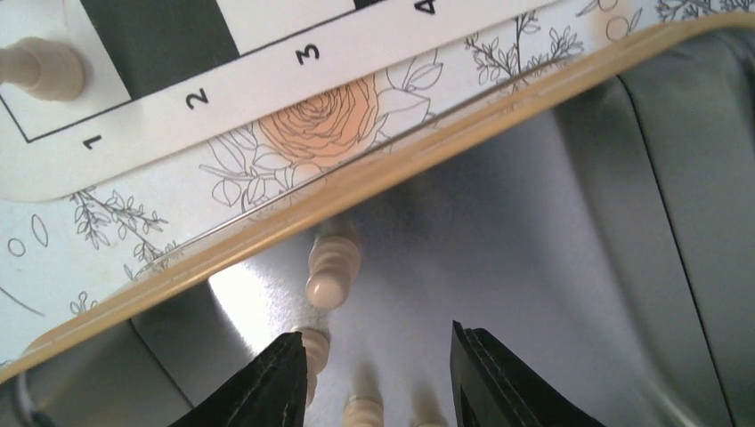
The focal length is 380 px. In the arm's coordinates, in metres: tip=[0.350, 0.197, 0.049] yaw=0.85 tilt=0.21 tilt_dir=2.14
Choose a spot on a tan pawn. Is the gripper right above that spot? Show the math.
Tan pawn: at (40, 64)
Where the gripper would land: (381, 286)
Error right in the image ≈ -0.093 m
Error up in the image ≈ 0.073 m
Image right, in the arm's axes = (cos(yaw), sin(yaw)) = (cos(0.85), sin(0.85)) = (0.660, 0.751)
Image up, in the arm's axes = (-sin(yaw), cos(yaw)) = (-0.751, 0.660)
Move = error right × image right + error up × image up = -0.093 × (0.660, 0.751) + 0.073 × (-0.751, 0.660) = (-0.116, -0.022) m
Target = tip + move = (0.350, 0.197) + (-0.116, -0.022) = (0.234, 0.175) m
Length of the move = √((-0.116)² + (-0.022)²) = 0.118 m
Lined up (within 0.02 m)? 0.118 ≥ 0.02, so no
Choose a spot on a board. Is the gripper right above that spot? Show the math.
Board: at (200, 64)
Where the gripper would land: (381, 286)
Error right in the image ≈ -0.053 m
Error up in the image ≈ 0.074 m
Image right, in the arm's axes = (cos(yaw), sin(yaw)) = (cos(0.85), sin(0.85)) = (0.660, 0.751)
Image up, in the arm's axes = (-sin(yaw), cos(yaw)) = (-0.751, 0.660)
Move = error right × image right + error up × image up = -0.053 × (0.660, 0.751) + 0.074 × (-0.751, 0.660) = (-0.091, 0.009) m
Target = tip + move = (0.350, 0.197) + (-0.091, 0.009) = (0.259, 0.206) m
Length of the move = √((-0.091)² + 0.009²) = 0.091 m
Lined up (within 0.02 m)? 0.091 ≥ 0.02, so no
